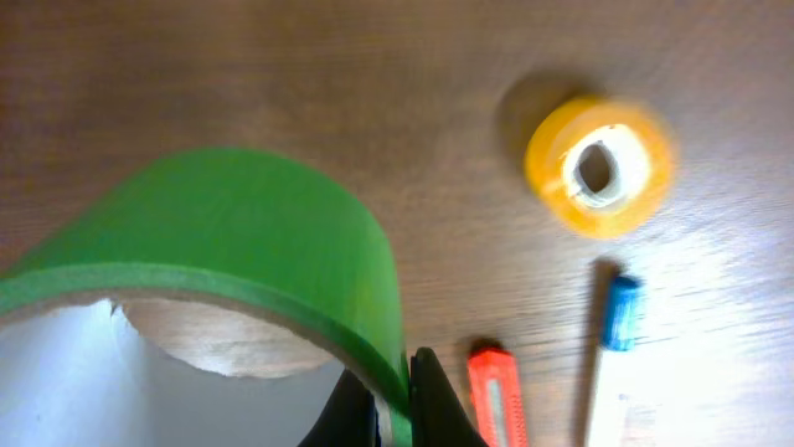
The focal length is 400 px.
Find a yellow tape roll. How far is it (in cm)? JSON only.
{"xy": [602, 126], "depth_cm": 15.4}
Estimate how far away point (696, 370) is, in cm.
23.1
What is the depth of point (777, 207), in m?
0.192
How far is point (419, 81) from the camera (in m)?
0.162
